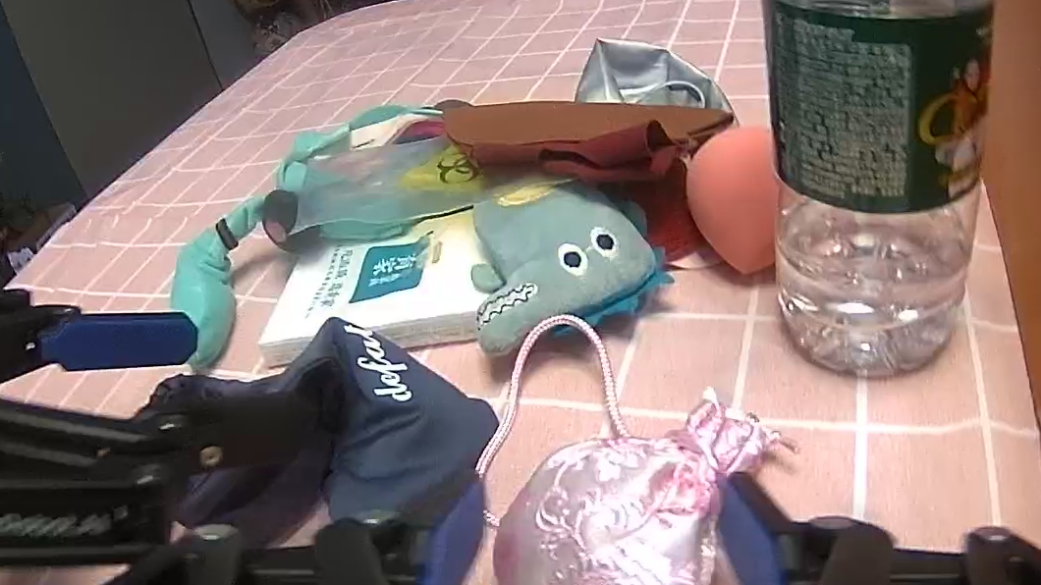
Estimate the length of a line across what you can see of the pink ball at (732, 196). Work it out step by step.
Actual size: about 4.9 cm
Endpoints: (732, 129), (732, 266)
Size in pixels = 266 - 129 = 137 px
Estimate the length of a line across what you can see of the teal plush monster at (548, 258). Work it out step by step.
Actual size: about 6.3 cm
Endpoints: (475, 282), (641, 228)
Size in pixels = sqrt((641 - 475)^2 + (282 - 228)^2) = 175 px
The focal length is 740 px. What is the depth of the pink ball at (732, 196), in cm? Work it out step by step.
Distance = focal length * actual size / size in pixels = 740 * 4.9 / 137 = 26.5 cm
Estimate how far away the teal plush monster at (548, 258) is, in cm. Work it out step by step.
Distance = focal length * actual size / size in pixels = 740 * 6.3 / 175 = 26.6 cm
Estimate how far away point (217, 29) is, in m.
2.442
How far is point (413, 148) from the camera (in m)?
0.321
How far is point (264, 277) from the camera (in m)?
0.332
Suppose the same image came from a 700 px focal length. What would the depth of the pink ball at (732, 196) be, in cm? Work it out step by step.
Distance = focal length * actual size / size in pixels = 700 * 4.9 / 137 = 25.0 cm
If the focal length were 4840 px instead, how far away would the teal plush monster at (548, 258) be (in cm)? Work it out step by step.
Distance = focal length * actual size / size in pixels = 4840 * 6.3 / 175 = 174.2 cm
